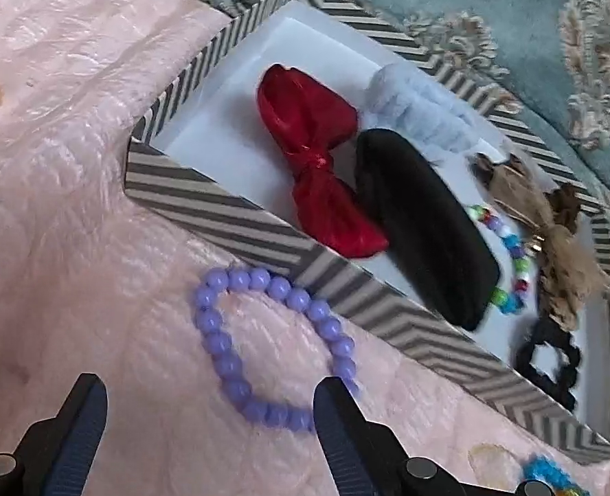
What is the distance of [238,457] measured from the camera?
13.2 centimetres

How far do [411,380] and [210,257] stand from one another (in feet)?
0.34

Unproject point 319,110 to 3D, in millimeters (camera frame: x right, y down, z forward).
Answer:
(9, -70, 211)

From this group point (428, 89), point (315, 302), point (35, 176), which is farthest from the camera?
point (428, 89)

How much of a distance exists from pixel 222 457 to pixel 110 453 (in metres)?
0.04

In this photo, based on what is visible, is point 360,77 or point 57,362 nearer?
point 57,362

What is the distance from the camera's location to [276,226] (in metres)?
0.15

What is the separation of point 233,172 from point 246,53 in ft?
0.32

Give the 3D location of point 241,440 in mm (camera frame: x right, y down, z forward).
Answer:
(-20, 67, 136)

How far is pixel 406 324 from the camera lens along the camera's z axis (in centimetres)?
16.7

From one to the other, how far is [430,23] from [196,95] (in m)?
0.26

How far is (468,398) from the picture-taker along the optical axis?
0.20 meters

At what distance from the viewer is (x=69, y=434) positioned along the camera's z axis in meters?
0.07

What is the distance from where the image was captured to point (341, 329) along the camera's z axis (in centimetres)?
17.0

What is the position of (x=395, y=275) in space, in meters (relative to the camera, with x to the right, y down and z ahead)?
(0.045, 0.013, 0.208)

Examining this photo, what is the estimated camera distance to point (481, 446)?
18.5cm

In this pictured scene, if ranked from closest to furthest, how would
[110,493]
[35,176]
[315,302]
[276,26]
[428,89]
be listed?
[110,493]
[35,176]
[315,302]
[428,89]
[276,26]

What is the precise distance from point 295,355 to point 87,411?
0.295 feet

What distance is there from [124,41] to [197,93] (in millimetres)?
81

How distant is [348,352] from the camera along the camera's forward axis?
0.545 feet

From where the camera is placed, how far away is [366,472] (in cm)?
7.7

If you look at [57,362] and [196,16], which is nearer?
[57,362]

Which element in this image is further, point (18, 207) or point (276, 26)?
point (276, 26)
